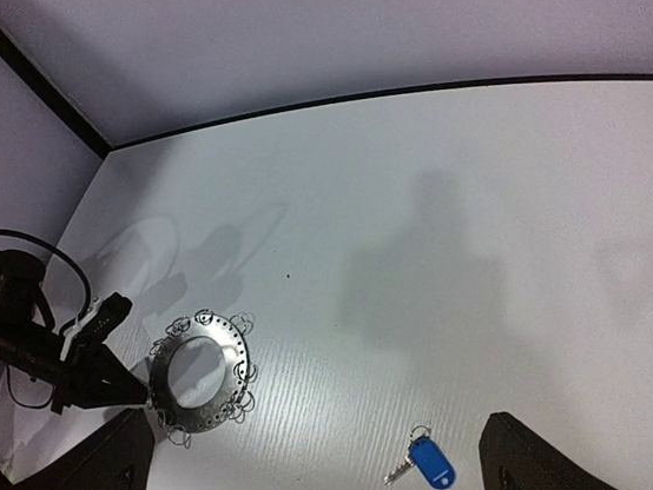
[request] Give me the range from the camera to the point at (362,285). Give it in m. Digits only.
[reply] 0.405
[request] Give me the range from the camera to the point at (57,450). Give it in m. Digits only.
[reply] 0.435
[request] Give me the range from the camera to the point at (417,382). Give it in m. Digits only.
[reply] 0.332
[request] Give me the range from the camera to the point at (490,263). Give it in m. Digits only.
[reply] 0.363
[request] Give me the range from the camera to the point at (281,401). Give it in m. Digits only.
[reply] 0.370
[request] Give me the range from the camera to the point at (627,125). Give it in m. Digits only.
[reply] 0.372
